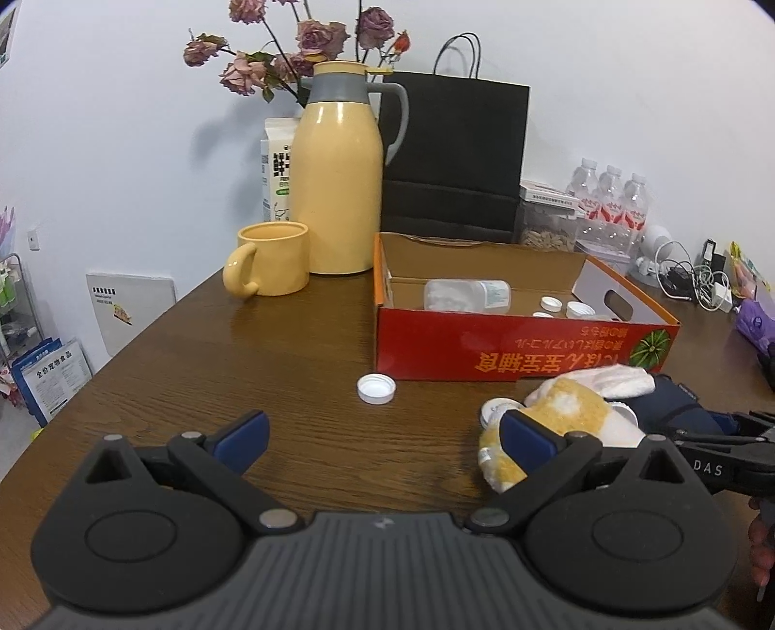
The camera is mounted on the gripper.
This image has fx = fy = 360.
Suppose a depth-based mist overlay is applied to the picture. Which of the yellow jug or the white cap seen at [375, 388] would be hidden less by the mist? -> The white cap.
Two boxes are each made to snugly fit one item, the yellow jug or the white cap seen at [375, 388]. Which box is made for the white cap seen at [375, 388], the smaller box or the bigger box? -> The smaller box.
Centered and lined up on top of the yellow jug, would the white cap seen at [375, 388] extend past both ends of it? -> No.
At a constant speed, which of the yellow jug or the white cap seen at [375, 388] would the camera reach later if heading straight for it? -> The yellow jug.
